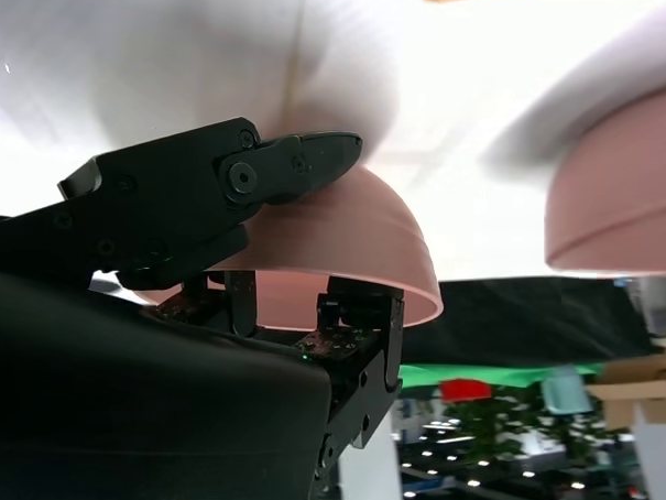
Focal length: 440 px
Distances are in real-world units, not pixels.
Input: The point at (527,419) to the point at (297,302), how far?
Output: 312.1cm.
Input: I wonder if the point at (643,356) is further away from the camera than the point at (557,117).
Output: Yes.
Input: How far into the scene is the point at (591,188), counting from the camera?
Output: 17.6cm.
Input: What's the depth of the point at (544,122) in this frame?
Output: 22.0cm.
Input: Please give distance of the point at (643,356) from the point at (591,188).
Output: 85.9cm.
Input: how far away is the point at (377,171) from the point at (544,122)
Output: 8.9cm.
Input: How far off is the point at (297,302) from whoever took this picture?
Output: 24.0cm.
